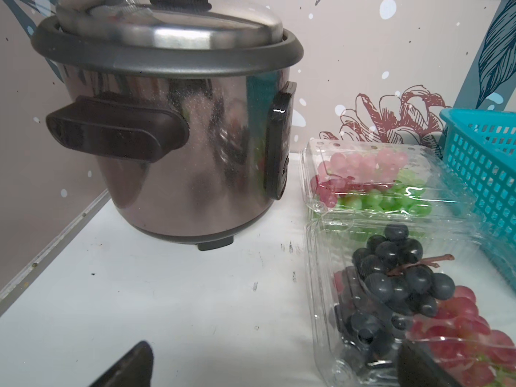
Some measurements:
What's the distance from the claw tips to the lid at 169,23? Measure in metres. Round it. 0.17
